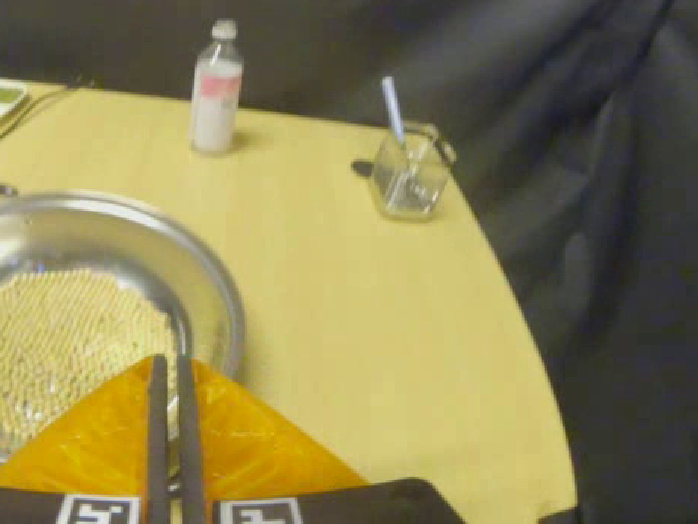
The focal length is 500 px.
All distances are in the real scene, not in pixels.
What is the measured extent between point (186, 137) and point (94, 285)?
351mm

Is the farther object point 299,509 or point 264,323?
point 264,323

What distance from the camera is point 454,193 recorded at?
2.347ft

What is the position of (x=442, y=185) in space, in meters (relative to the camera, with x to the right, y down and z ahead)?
(0.121, -0.101, 0.605)

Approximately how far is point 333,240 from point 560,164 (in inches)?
23.73

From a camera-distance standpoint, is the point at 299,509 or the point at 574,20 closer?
the point at 299,509

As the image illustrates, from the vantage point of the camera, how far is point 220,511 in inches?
3.03

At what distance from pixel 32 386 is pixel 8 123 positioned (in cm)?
49.2

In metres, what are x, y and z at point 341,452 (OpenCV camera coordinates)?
(0.006, 0.165, 0.355)

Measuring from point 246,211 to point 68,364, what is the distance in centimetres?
29.7

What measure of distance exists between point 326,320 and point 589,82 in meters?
0.675

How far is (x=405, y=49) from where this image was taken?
2.341 feet

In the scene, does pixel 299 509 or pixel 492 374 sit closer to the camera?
pixel 299 509

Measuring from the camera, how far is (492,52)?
0.712 meters

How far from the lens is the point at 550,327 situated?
40.65 inches

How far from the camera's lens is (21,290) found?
1.146 ft

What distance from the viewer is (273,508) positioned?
79mm

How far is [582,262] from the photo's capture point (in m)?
0.958

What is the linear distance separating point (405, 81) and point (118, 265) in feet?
1.879

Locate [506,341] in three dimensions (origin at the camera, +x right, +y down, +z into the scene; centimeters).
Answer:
(17.0, 9.8, 49.5)

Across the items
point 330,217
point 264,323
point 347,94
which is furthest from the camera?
point 347,94

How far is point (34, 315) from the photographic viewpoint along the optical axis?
0.339 metres

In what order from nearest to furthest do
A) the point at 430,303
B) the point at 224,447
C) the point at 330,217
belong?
the point at 224,447
the point at 430,303
the point at 330,217
